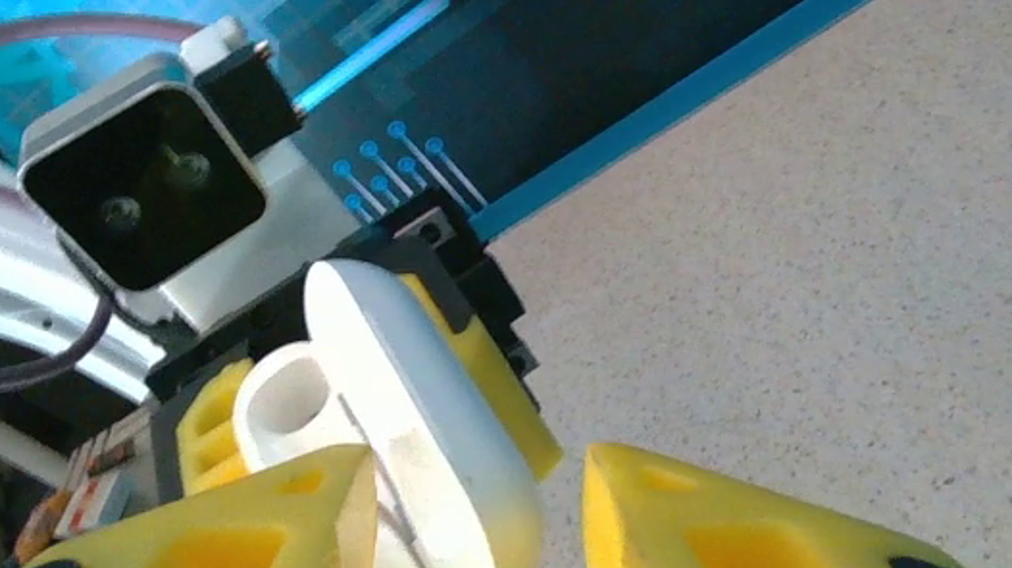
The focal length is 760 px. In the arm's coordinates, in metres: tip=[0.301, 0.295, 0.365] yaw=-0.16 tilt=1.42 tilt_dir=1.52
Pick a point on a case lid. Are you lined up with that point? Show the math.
Case lid: at (426, 424)
Going straight down, the gripper lands at: (483, 485)
Offset right in the image ≈ -0.005 m
Offset up in the image ≈ 0.007 m
Image right, in the arm's axes = (cos(yaw), sin(yaw)) = (cos(-0.16), sin(-0.16)) = (0.987, -0.159)
Image up, in the arm's axes = (-sin(yaw), cos(yaw)) = (0.159, 0.987)
Move = offset right × image right + offset up × image up = -0.005 × (0.987, -0.159) + 0.007 × (0.159, 0.987) = (-0.004, 0.008) m
New position = tip + move = (0.301, 0.295) + (-0.004, 0.008) = (0.297, 0.303) m
Distance to move = √((-0.004)² + 0.008²) = 0.009 m
Lined up (within 0.02 m)? 0.009 < 0.02, so yes
